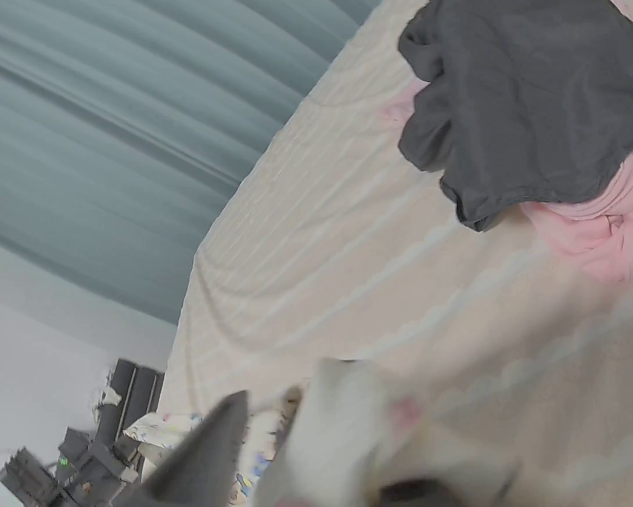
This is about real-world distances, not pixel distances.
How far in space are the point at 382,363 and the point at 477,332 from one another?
99mm

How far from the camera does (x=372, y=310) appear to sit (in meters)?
0.332

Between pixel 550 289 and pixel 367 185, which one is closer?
pixel 550 289

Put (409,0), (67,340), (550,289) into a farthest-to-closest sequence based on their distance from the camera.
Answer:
(67,340) > (409,0) > (550,289)

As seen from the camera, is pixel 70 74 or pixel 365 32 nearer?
pixel 365 32

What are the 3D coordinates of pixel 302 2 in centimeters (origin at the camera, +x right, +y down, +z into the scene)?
(-3.0, -100.1, 97.6)

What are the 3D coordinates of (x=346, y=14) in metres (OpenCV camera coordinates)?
(0.152, -0.972, 1.024)

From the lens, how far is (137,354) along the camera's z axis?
7.139 ft

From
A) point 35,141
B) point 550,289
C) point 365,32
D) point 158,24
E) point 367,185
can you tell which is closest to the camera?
point 550,289

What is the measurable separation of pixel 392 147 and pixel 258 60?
1.032 meters

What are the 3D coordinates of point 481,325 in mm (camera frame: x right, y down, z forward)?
(131, 58, 224)

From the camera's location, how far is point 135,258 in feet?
6.205

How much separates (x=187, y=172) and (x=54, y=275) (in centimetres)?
174.3

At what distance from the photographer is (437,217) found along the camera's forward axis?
1.012 feet

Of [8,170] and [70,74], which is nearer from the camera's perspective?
[70,74]

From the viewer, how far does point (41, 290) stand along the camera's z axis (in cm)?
183.9

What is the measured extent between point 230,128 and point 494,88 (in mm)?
1371

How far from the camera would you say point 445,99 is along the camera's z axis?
0.258m

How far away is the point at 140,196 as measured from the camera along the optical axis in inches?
60.59

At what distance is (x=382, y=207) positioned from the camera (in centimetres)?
39.2

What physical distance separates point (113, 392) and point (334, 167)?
2395 millimetres

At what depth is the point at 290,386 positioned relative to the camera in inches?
15.20

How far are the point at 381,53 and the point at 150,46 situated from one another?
3.484 feet
